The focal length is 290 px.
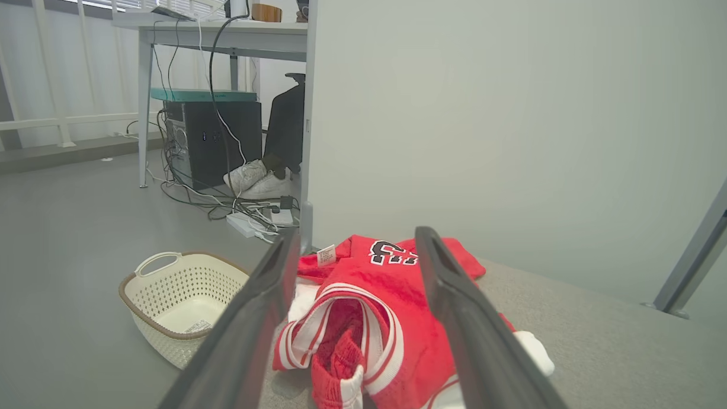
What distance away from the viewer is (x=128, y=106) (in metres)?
2.15

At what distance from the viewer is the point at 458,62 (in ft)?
2.18

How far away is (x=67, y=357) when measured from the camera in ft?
1.99

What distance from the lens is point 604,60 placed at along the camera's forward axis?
1.834 feet

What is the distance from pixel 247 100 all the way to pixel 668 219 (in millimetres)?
1687

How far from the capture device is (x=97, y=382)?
0.56m

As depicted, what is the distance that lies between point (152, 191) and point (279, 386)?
1655 millimetres

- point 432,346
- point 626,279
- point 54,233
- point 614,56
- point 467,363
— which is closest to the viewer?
point 467,363

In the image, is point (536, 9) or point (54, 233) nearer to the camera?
point (536, 9)

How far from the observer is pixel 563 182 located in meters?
0.65

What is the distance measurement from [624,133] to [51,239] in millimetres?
1758

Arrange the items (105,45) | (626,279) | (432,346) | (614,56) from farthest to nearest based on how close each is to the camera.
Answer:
(105,45) > (626,279) > (614,56) > (432,346)

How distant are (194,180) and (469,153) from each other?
142.3 cm

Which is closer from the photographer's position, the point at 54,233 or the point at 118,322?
the point at 118,322

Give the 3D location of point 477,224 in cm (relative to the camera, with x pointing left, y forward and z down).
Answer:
(-29.4, 75.1, 5.4)

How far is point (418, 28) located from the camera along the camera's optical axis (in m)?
0.68

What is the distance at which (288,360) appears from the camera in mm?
213

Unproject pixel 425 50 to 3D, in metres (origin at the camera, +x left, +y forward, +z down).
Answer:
(-0.143, 0.687, -0.361)

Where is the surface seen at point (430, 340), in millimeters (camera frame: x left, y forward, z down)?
(-55, 235, 112)

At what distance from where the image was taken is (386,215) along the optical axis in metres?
0.85

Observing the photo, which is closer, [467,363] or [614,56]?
[467,363]

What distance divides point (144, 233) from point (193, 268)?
0.53 m

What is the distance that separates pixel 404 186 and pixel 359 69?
12.91 inches
